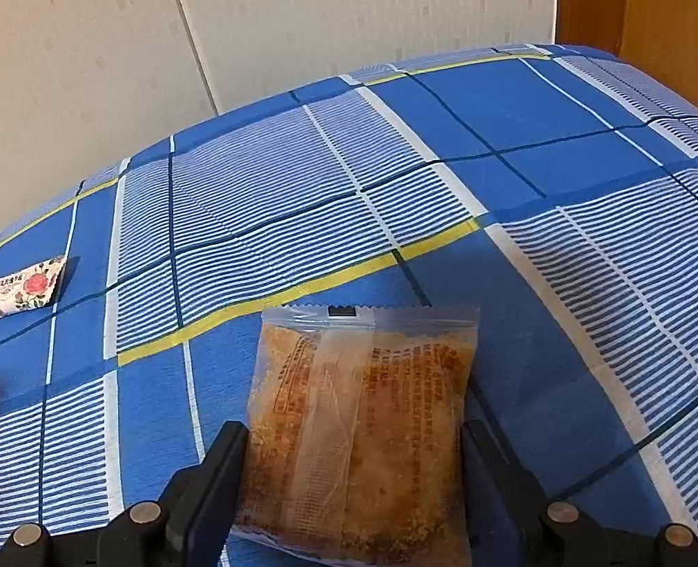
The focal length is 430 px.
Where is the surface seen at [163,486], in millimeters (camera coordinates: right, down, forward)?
(-62, 67, 118)

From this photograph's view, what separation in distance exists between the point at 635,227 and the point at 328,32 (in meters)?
0.27

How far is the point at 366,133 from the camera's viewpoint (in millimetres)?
229

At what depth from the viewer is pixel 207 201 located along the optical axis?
21.2 cm

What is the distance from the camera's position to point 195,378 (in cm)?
14.4

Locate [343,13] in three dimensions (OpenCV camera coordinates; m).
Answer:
(-0.005, -0.221, 0.292)

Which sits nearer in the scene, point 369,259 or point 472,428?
point 472,428

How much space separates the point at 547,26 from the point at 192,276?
427mm

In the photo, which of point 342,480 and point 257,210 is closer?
point 342,480

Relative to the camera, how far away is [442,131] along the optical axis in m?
0.22

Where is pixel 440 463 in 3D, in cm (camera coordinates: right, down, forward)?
(2.4, 4.8, 10.2)

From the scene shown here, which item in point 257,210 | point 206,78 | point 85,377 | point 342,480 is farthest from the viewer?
point 206,78

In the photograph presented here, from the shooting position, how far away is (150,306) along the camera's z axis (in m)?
0.17

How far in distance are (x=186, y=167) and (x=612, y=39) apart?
51.5 centimetres

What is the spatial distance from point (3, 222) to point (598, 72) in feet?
1.73

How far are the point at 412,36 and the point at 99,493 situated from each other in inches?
15.31

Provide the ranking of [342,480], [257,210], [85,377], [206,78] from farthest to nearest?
[206,78]
[257,210]
[85,377]
[342,480]

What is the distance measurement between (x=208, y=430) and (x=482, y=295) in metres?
0.11

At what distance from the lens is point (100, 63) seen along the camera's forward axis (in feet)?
0.81

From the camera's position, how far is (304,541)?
0.303 ft

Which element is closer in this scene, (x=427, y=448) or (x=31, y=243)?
(x=427, y=448)

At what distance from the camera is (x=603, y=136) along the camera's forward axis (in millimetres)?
206

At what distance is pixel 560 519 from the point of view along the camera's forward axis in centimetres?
6.8
